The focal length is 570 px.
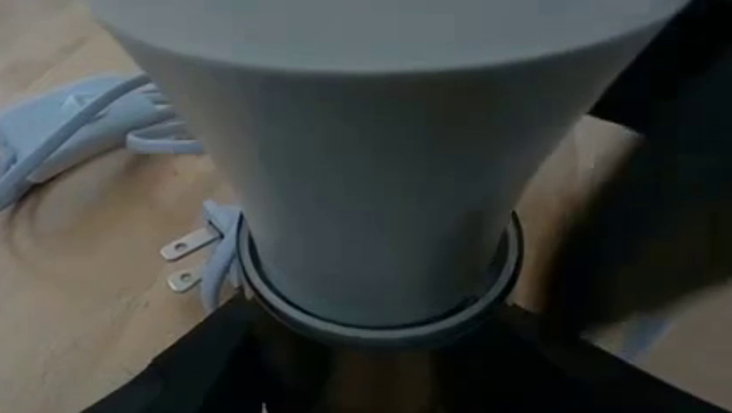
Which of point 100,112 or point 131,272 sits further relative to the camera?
point 100,112

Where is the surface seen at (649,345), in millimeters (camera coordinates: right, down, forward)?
(77, 38, 160)

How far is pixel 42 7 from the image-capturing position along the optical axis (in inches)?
14.27

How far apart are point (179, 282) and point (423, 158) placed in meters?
0.142

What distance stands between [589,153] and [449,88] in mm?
201

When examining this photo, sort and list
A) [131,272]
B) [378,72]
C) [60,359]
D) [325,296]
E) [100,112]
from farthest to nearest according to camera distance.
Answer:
[100,112] → [131,272] → [60,359] → [325,296] → [378,72]

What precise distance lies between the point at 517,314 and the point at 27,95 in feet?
0.881

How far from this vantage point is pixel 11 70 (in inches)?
11.35

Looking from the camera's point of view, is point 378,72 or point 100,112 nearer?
point 378,72

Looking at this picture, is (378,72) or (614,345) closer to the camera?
(378,72)

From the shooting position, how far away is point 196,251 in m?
0.184

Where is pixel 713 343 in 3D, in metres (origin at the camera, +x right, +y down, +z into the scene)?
(0.095, 0.038, 0.161)

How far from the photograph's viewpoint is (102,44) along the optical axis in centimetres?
31.5

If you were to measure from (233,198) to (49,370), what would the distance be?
86 mm

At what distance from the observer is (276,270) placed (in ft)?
0.229

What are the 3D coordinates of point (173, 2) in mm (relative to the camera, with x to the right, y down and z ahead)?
(-15, -16, 43)

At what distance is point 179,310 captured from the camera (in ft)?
0.540

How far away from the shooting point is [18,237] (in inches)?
7.41

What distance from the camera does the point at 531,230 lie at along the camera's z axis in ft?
0.633

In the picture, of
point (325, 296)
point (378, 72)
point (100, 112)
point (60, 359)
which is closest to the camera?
point (378, 72)

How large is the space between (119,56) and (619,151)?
0.827ft

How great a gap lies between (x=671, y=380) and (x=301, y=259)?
0.425 feet

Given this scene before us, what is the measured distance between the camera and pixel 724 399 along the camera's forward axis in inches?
5.81
